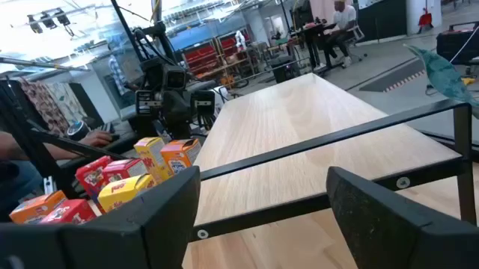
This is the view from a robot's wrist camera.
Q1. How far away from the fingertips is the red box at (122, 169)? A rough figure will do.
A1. 0.43 metres

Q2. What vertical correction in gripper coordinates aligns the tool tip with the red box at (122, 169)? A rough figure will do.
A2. down 0.17 metres

